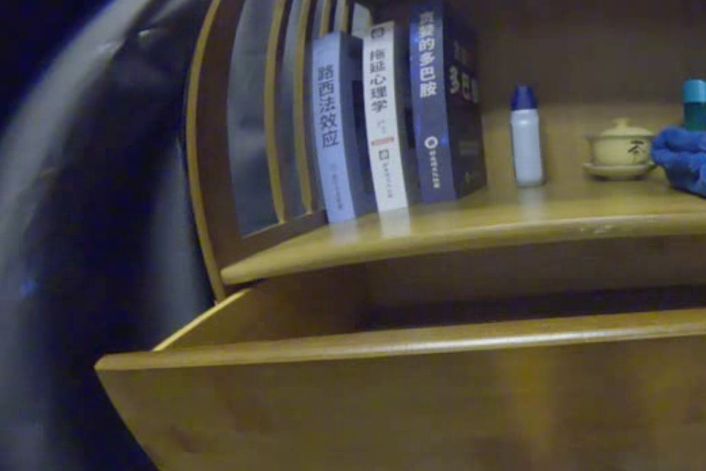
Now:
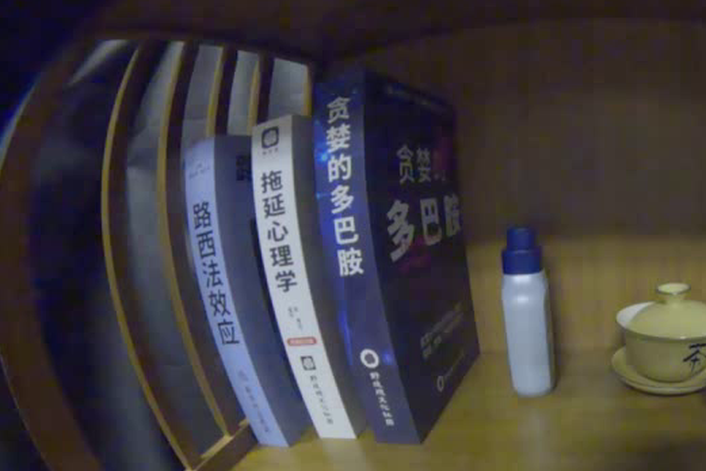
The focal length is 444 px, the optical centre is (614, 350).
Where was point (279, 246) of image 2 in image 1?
[378, 87]
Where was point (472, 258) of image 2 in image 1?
[484, 119]
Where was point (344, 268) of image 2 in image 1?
[424, 92]
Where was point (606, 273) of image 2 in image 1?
[576, 124]
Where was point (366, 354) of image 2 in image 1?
[429, 140]
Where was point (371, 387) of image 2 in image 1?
[429, 161]
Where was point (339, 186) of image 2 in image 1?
[425, 52]
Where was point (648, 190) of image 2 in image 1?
[603, 76]
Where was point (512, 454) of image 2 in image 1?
[518, 196]
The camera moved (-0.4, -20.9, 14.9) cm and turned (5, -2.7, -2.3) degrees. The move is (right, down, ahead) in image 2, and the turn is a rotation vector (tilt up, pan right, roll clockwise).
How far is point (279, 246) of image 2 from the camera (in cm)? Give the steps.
Match in image 1: (378, 87)
Lens distortion: too large to triangulate
Depth by eye ≈ 20.4 cm
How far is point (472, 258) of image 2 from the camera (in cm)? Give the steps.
Match in image 1: (484, 119)
Lens distortion: too large to triangulate
Depth by eye ≈ 37.4 cm
